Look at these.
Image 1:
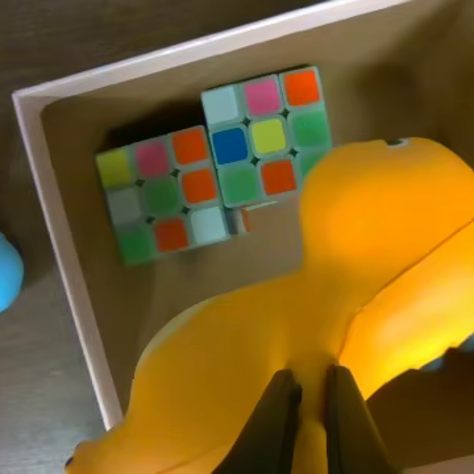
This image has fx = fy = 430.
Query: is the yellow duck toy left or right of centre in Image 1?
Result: right
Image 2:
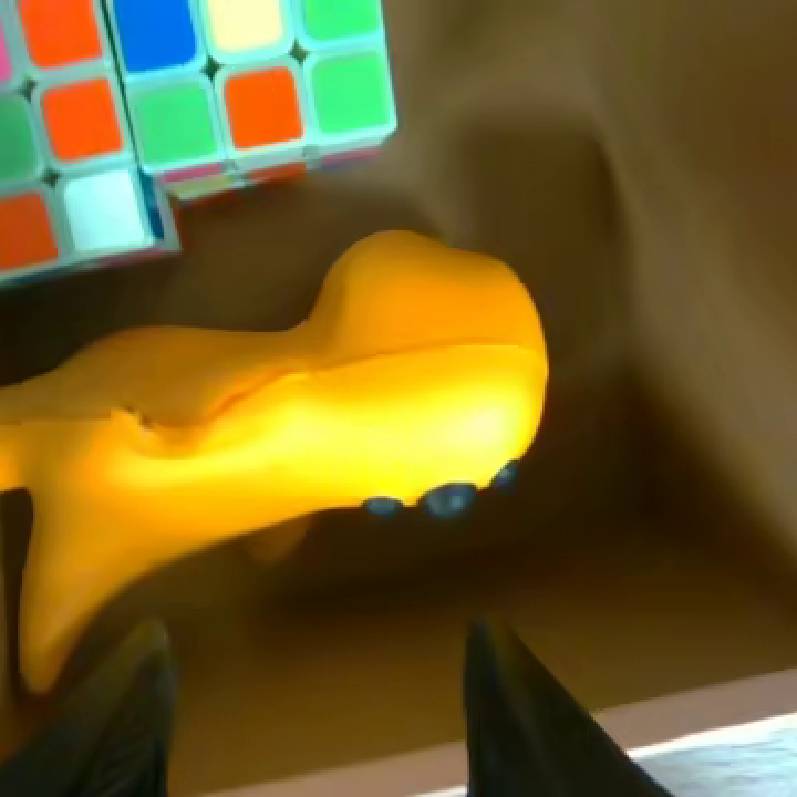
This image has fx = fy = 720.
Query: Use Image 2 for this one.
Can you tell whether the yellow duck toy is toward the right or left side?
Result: left
